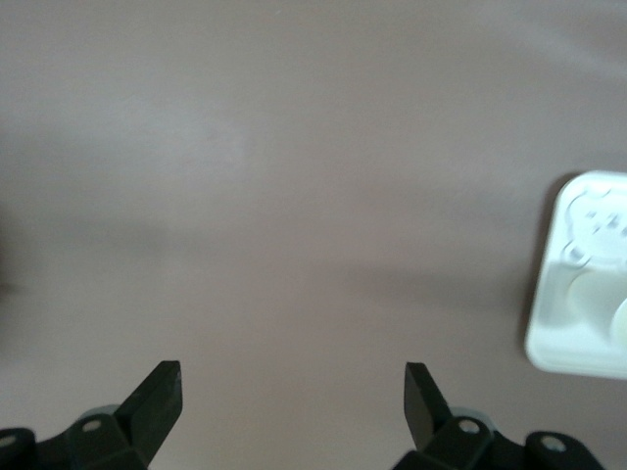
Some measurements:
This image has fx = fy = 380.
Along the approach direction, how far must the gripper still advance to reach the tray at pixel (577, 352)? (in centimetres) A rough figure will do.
26
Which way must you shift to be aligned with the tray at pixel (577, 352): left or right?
right
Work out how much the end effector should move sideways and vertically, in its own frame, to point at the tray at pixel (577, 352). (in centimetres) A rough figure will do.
right: 31, down: 9
